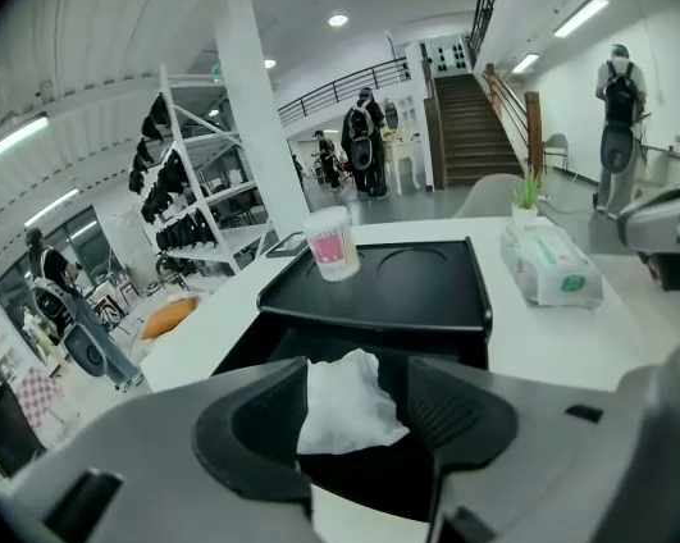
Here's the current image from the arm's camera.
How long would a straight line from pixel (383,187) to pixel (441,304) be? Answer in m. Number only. 3.054
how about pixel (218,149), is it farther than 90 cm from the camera yes
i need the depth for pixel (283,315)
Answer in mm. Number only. 214
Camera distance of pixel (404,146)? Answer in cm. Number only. 251.2
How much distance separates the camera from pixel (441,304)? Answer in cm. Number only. 15.3
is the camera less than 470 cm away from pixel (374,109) yes
